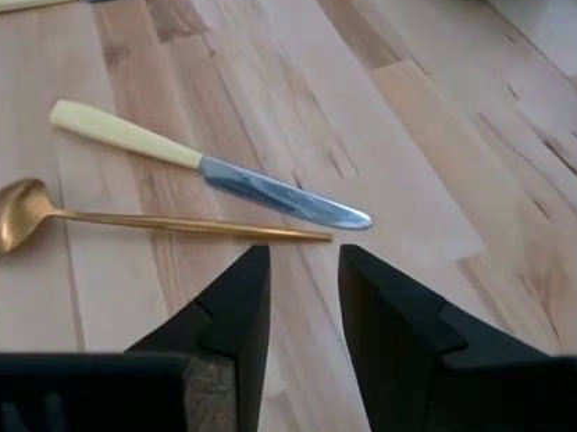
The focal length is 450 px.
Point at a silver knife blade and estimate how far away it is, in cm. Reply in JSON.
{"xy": [255, 186], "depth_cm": 27.4}
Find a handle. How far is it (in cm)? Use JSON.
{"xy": [77, 117], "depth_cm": 29.4}
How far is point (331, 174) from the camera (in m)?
0.28
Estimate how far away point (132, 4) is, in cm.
37.4
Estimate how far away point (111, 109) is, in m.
0.31
